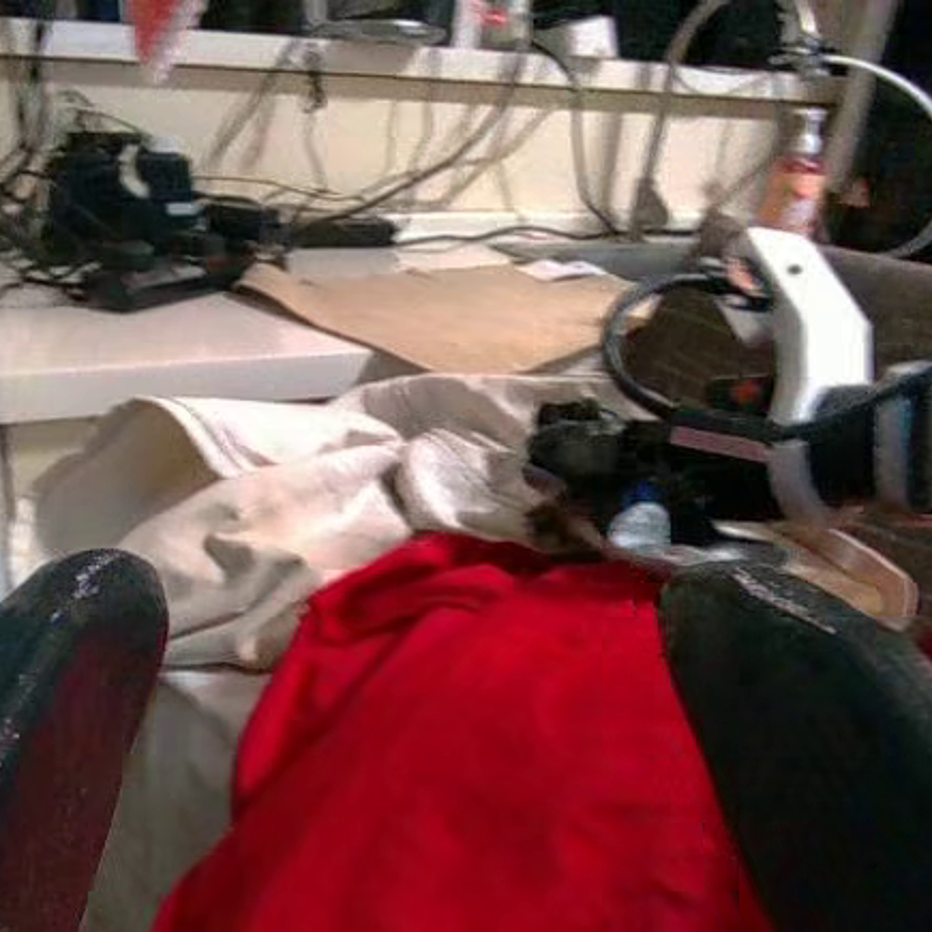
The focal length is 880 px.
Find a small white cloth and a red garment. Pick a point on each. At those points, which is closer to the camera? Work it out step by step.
Small white cloth: at (253, 502), depth ≈ 36.3 cm
Red garment: at (478, 836), depth ≈ 23.2 cm
Depths: 23.2 < 36.3
Answer: red garment
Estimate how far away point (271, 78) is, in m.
0.906
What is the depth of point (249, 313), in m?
0.743
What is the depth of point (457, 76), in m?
0.977
